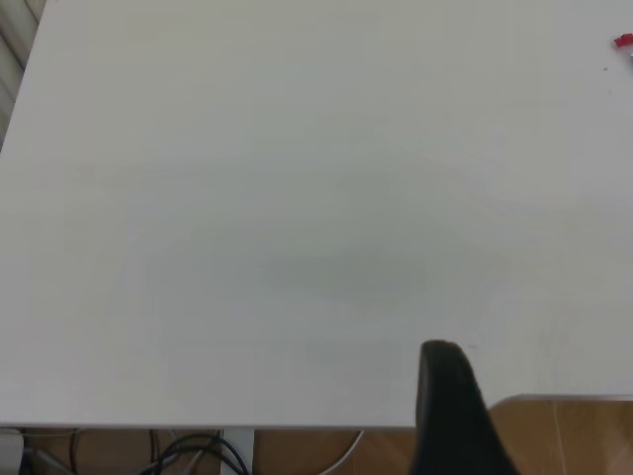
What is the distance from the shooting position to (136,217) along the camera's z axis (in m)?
0.52

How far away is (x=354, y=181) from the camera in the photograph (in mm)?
535

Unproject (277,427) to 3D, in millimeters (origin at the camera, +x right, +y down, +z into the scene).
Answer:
(-34, 134, 445)

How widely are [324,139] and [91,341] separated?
26.3 centimetres

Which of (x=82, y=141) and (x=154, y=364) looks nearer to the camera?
(x=154, y=364)

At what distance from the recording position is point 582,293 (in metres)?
0.49

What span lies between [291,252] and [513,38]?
1.036ft

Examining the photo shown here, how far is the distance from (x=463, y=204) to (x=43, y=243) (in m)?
0.36

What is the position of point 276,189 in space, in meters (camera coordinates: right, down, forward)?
(-0.041, -0.049, 0.533)

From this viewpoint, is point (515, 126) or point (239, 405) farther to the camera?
point (515, 126)

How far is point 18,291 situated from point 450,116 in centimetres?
40.2

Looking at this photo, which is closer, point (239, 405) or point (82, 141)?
point (239, 405)

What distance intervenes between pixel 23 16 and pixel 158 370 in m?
0.43

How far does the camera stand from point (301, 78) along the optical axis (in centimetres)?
58.7

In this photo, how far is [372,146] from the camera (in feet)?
1.81

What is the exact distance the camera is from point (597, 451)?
120.2 cm

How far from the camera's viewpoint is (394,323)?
476mm

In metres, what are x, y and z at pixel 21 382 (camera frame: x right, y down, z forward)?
(-0.227, 0.104, 0.460)

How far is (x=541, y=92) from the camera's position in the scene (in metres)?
0.57

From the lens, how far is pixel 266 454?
3.949ft

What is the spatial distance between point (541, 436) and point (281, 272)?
0.93 m
